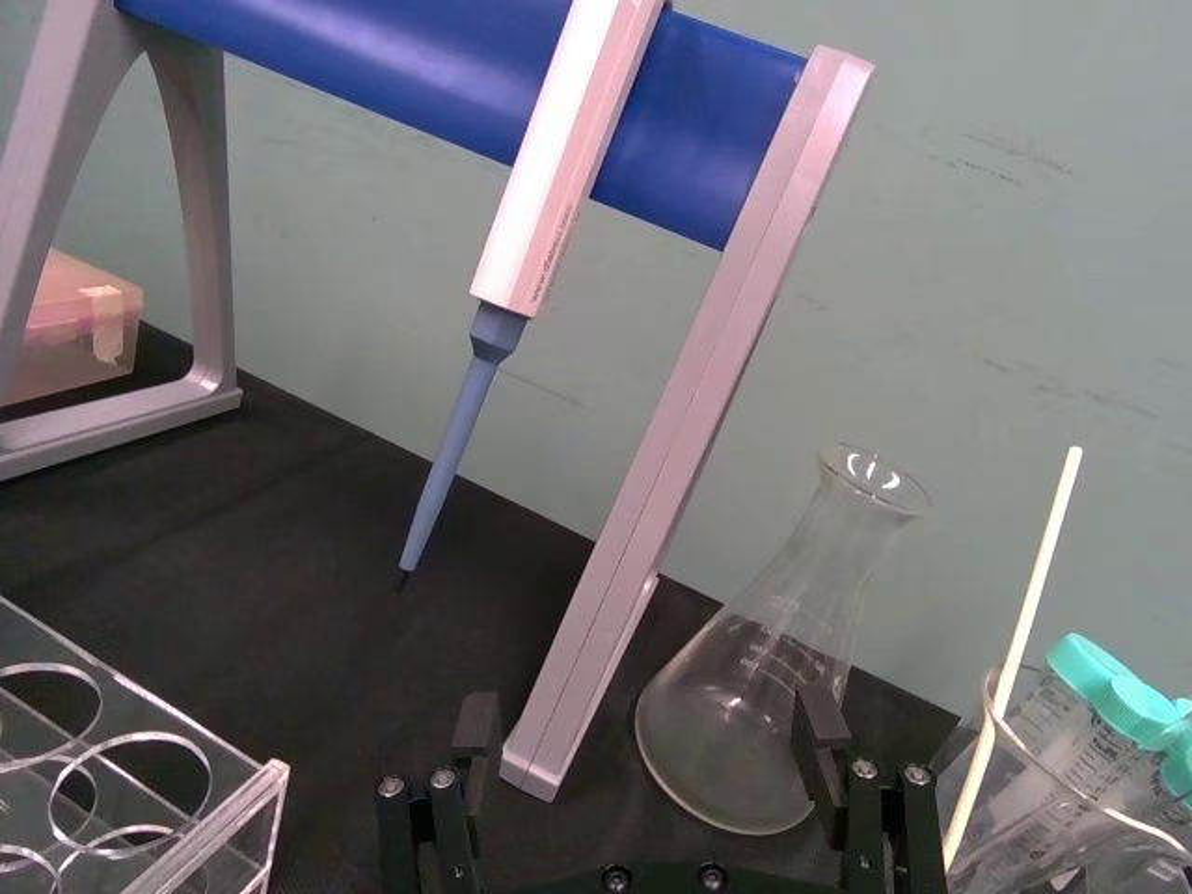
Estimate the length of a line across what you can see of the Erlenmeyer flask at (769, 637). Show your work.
True span ≈ 15.7 cm
Opposite edges: (700, 817), (844, 446)
Span in pixels = √((844 − 700)² + (817 − 446)²) = 398 px
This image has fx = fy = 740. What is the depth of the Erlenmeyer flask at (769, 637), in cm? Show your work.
Depth = focal length × true span ÷ span in pixels = 740 × 15.7 ÷ 398 = 29.2 cm
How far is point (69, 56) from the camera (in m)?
0.28
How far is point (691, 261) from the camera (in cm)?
63.9
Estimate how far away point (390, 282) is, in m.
0.75
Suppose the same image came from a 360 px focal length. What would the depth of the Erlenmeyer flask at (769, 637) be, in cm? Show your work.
Depth = focal length × true span ÷ span in pixels = 360 × 15.7 ÷ 398 = 14.2 cm
